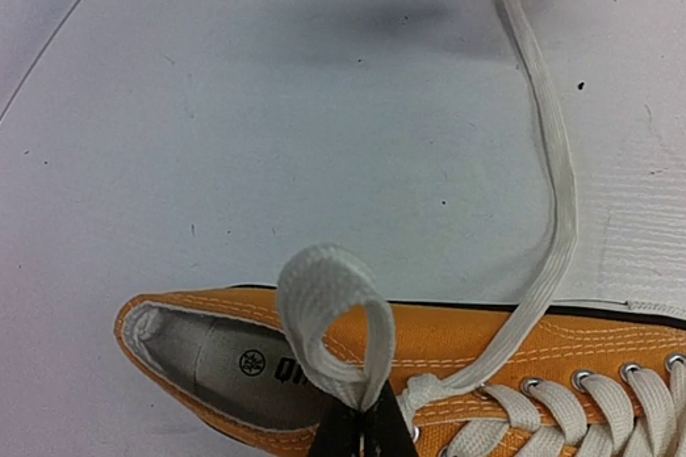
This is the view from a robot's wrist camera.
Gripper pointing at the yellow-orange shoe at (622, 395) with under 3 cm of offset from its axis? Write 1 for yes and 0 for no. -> 0
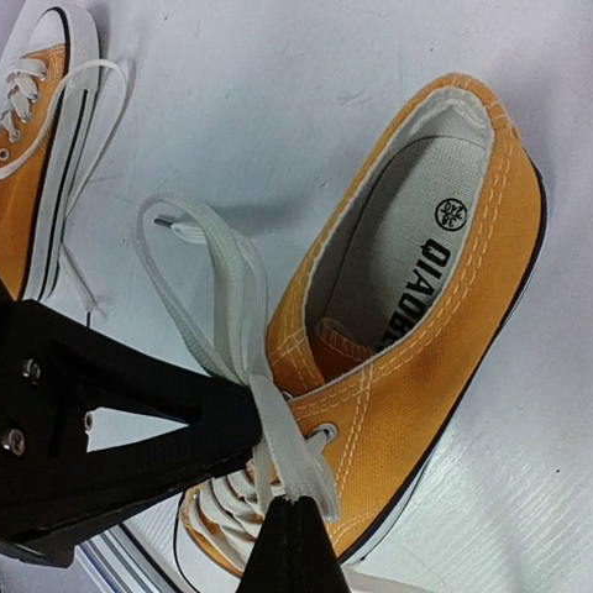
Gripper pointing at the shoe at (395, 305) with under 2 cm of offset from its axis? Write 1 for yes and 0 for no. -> 0
